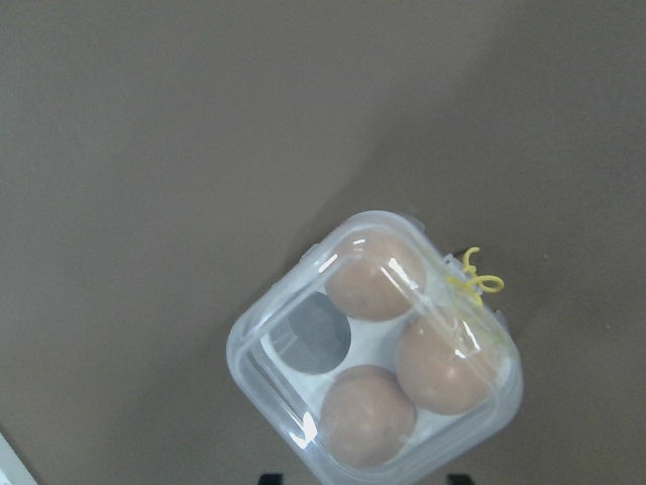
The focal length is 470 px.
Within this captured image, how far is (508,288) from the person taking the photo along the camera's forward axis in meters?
0.224

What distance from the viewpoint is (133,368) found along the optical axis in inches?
12.22

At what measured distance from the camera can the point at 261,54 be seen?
0.253 meters

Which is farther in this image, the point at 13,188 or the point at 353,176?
the point at 13,188

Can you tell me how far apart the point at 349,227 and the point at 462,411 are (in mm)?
89

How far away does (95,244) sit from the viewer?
310 mm

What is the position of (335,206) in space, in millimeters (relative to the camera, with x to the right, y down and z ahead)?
(6, -18, 249)

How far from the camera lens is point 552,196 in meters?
0.213

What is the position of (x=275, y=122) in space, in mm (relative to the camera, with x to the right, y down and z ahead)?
(-27, -65, 255)

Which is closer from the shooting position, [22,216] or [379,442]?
[379,442]

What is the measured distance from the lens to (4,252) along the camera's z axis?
1.117 ft

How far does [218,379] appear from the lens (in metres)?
0.288

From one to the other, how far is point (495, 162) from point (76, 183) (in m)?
0.261

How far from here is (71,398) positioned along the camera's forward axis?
1.095ft

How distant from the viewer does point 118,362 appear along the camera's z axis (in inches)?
12.38

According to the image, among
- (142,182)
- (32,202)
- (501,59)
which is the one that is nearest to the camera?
(501,59)

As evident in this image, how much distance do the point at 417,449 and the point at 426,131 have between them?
0.147 meters

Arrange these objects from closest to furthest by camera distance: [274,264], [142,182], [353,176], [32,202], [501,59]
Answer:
[501,59], [353,176], [274,264], [142,182], [32,202]

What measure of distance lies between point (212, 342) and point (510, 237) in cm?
18.1

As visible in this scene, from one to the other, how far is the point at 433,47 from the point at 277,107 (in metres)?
0.086

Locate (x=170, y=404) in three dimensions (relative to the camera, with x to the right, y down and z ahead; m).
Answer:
(-0.100, 0.106, 0.303)

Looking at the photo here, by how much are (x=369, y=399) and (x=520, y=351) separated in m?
0.079

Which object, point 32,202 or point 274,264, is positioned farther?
point 32,202
